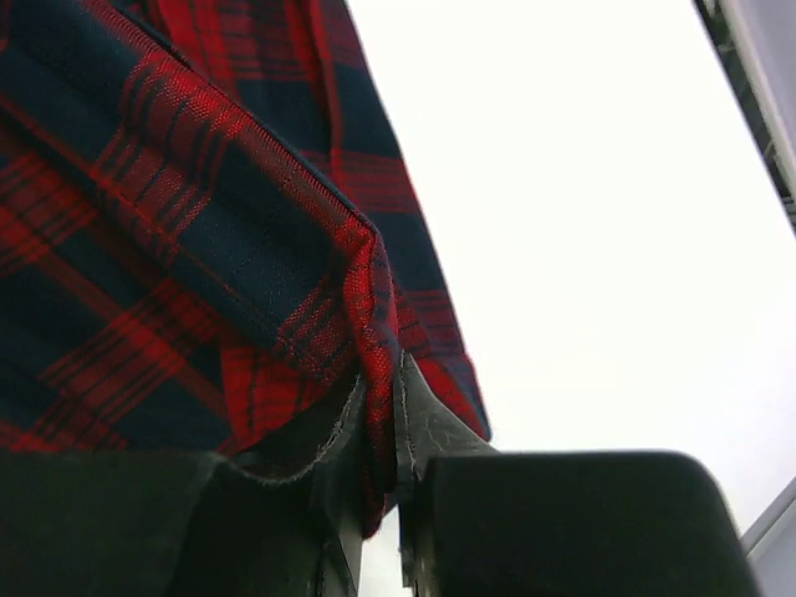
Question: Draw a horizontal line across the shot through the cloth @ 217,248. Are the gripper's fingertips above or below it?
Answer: below

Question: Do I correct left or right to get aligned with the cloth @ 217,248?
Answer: left

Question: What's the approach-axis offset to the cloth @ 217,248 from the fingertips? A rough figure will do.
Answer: 6 cm

